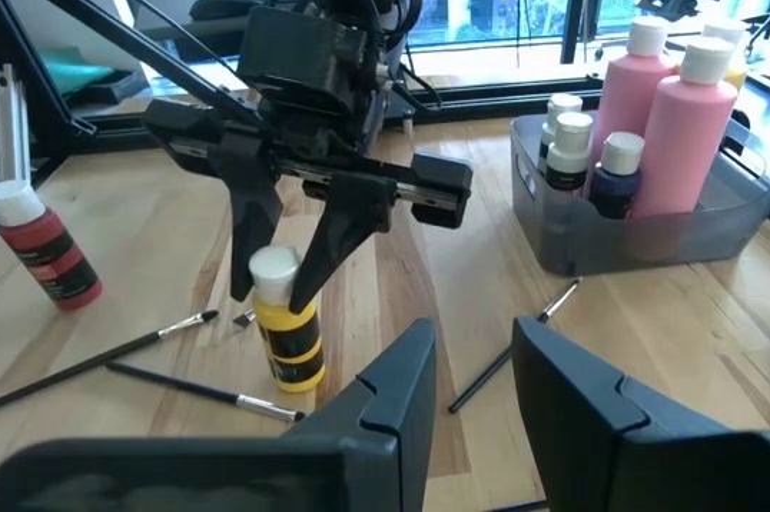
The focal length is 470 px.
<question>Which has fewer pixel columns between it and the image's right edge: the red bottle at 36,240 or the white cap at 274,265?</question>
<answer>The white cap.</answer>
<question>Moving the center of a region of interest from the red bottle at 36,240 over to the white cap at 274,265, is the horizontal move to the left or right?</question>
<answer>Right.</answer>
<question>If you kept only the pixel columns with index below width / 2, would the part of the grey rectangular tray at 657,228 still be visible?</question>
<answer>No.</answer>
